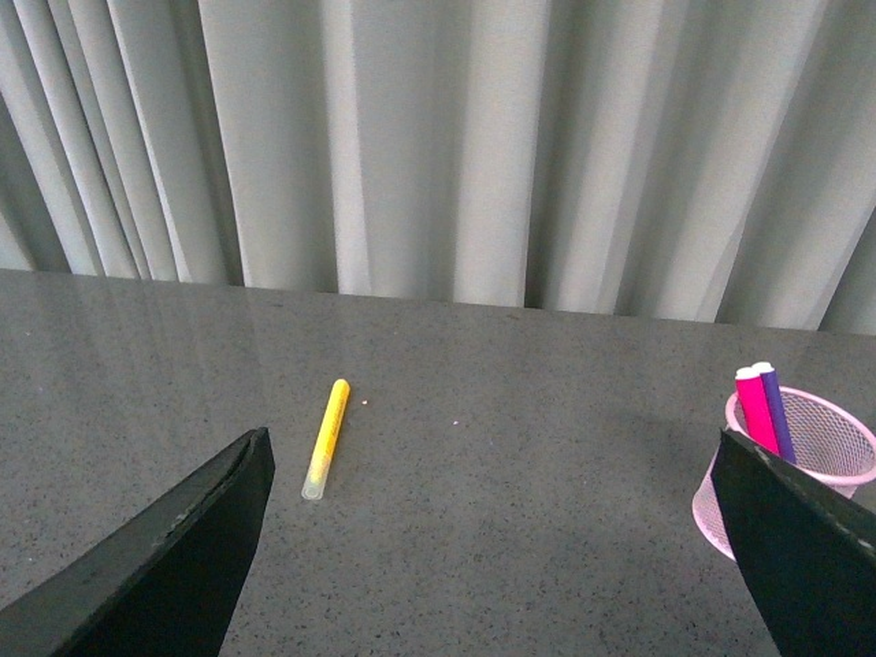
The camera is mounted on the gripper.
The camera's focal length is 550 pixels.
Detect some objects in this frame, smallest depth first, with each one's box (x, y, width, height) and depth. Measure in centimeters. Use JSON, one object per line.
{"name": "purple marker", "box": [753, 361, 44, 103], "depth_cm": 32.5}
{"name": "pink marker", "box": [736, 367, 44, 87], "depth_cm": 32.8}
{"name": "pink mesh cup", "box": [693, 386, 183, 174], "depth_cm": 36.7}
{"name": "yellow marker", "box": [301, 379, 49, 121], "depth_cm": 42.0}
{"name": "gray curtain", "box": [0, 0, 876, 334], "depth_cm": 60.7}

